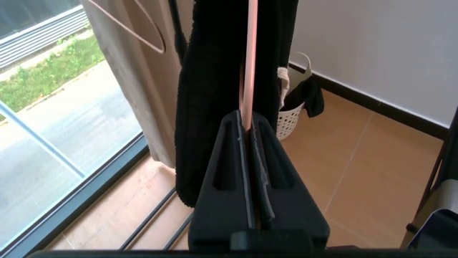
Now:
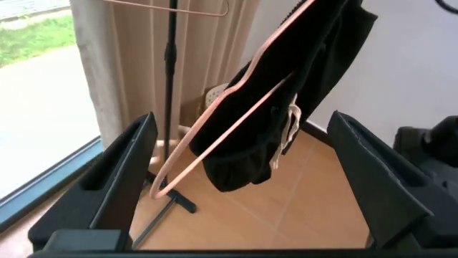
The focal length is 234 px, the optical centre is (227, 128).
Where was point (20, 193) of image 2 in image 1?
[88, 183]
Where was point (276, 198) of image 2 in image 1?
[324, 180]
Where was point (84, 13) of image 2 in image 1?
[98, 20]
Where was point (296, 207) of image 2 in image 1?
[348, 189]
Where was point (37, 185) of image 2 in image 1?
[100, 176]
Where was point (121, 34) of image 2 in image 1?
[138, 32]
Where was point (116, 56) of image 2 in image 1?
[135, 55]
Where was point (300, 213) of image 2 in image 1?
[352, 196]
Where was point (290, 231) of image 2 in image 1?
[341, 215]
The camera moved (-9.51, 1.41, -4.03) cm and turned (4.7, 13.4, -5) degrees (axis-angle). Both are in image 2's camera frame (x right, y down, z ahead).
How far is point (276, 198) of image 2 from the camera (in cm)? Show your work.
Same point in image 1: (324, 180)
Lens distortion: small
Without the rotation = (324, 180) rotated by (-4.7, -13.4, 5) degrees = (261, 202)
Disparity in x = 261 − 276 = -15 px
Pixels from centre = 261 − 227 = 34 px
Depth = (focal length × move right − pixels from centre × move ahead) / disparity = (234 × (-9.51) − 34 × (-4.03)) / (-15) = (-2225.34 − (-137.02)) / (-15) = -2088.32 / (-15) = 139.2 cm
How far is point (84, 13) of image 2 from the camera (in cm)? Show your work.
Same point in image 1: (98, 20)
Lens distortion: small
Without the rotation = (98, 20) rotated by (-4.7, -13.4, 5) degrees = (33, 12)
Disparity in x = 33 − 84 = -51 px
Pixels from centre = 33 − 227 = -194 px
Depth = (focal length × move right − pixels from centre × move ahead) / disparity = (234 × (-9.51) − (-194) × (-4.03)) / (-51) = (-2225.34 − 781.82) / (-51) = -3007.16 / (-51) = 59.0 cm
